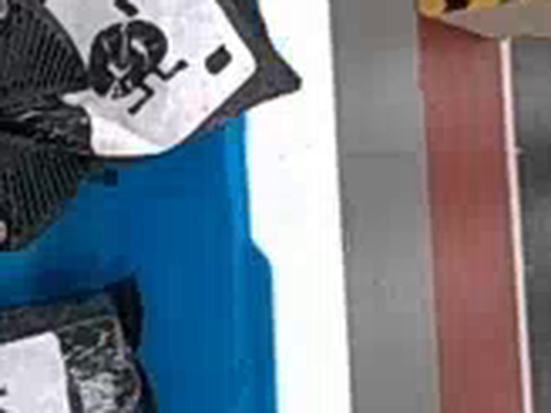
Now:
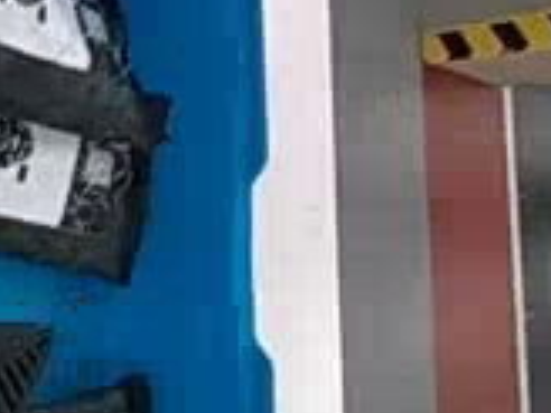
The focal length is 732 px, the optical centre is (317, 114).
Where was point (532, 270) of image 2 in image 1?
[531, 224]
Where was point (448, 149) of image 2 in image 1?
[446, 103]
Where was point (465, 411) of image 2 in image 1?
[465, 362]
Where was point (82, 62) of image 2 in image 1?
out of view
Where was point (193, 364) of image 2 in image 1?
[186, 266]
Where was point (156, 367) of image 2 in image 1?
[147, 272]
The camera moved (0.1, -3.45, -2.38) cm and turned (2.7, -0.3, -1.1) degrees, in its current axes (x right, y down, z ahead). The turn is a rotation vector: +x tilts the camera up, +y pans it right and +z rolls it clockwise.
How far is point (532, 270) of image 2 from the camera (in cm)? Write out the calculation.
In image 1: (531, 224)
Lens distortion: small
Without the rotation = (531, 224) rotated by (-2.7, 0.3, 1.1) degrees = (534, 264)
Shift in y = 264 - 270 = -6 px, too small to triangulate
Estimated depth ≈ 341.8 cm
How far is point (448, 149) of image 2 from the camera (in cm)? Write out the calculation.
In image 1: (446, 103)
Lens distortion: small
Without the rotation = (446, 103) rotated by (-2.7, 0.3, 1.1) degrees = (450, 140)
Shift in y = 140 - 149 = -9 px, too small to triangulate
Estimated depth ≈ 274.9 cm
